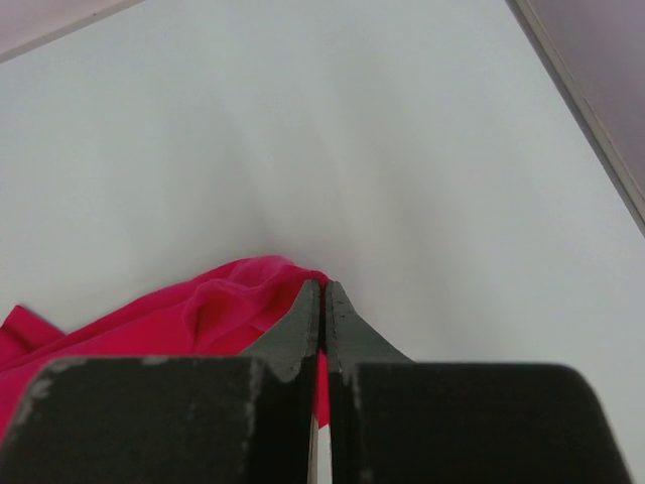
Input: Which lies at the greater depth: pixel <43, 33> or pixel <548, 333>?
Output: Pixel <43, 33>
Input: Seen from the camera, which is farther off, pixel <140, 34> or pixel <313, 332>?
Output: Pixel <140, 34>
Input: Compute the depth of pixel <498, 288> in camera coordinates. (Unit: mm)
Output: 367 mm
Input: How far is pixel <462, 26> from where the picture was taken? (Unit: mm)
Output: 416 mm
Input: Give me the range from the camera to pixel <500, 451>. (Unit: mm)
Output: 30 mm
